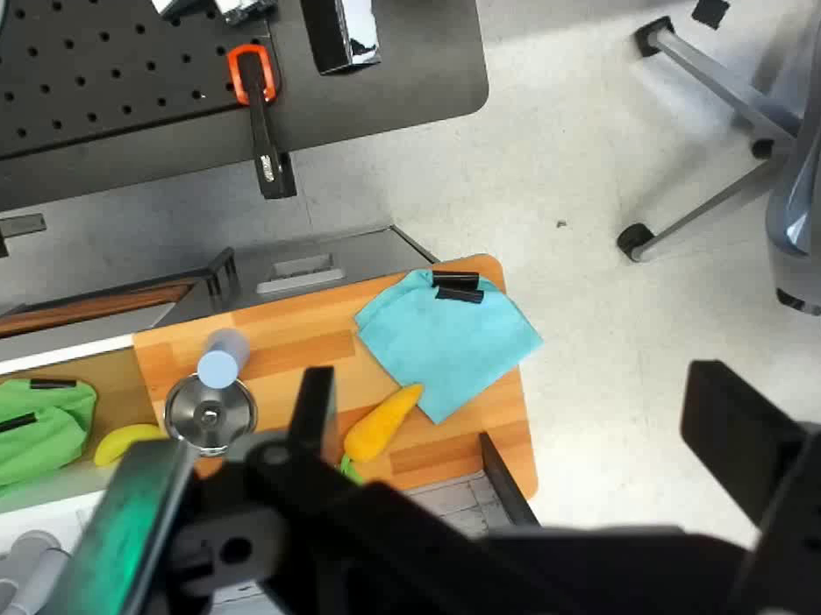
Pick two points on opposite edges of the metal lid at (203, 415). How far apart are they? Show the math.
Physical size ≈ 9.6 cm
Endpoints: (165, 410), (255, 423)
Apparent size = √((255 - 165)² + (423 - 410)²) = 91 px
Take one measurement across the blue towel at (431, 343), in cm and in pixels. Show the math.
Physical size ≈ 14.7 cm
Endpoints: (392, 377), (497, 288)
Apparent size = √((497 - 392)² + (377 - 288)²) = 138 px
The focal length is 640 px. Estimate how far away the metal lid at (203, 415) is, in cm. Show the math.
Depth = focal length × physical size / apparent size = 640 × 9.6 / 91 = 67.5 cm
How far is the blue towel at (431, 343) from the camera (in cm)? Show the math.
Depth = focal length × physical size / apparent size = 640 × 14.7 / 138 = 68.2 cm
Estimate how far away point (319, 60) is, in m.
0.582
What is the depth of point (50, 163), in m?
0.615
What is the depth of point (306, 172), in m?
1.207
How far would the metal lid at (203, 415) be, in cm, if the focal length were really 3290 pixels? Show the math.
Depth = focal length × physical size / apparent size = 3290 × 9.6 / 91 = 347.1 cm
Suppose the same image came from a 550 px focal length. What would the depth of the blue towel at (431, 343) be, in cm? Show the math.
Depth = focal length × physical size / apparent size = 550 × 14.7 / 138 = 58.6 cm
